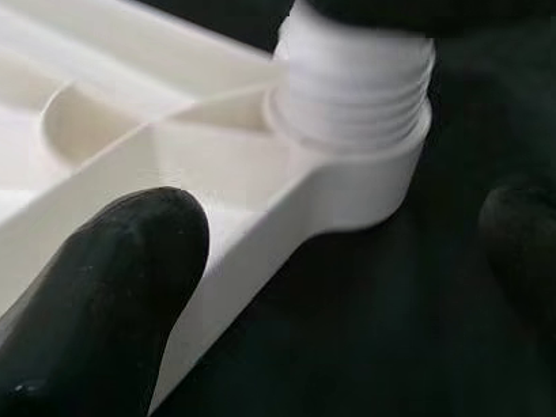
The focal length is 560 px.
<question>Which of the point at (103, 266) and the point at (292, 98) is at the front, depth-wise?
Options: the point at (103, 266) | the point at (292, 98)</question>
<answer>the point at (103, 266)</answer>
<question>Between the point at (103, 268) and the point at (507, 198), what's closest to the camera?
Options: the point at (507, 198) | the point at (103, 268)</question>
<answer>the point at (103, 268)</answer>
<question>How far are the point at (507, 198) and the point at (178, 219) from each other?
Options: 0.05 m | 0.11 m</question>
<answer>0.05 m</answer>
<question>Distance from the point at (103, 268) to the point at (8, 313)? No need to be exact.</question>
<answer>0.01 m</answer>
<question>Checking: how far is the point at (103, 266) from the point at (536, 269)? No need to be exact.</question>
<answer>0.06 m</answer>
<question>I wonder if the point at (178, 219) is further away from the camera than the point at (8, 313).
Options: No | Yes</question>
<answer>Yes</answer>
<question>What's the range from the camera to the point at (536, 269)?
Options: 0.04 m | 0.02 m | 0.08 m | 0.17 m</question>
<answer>0.08 m</answer>
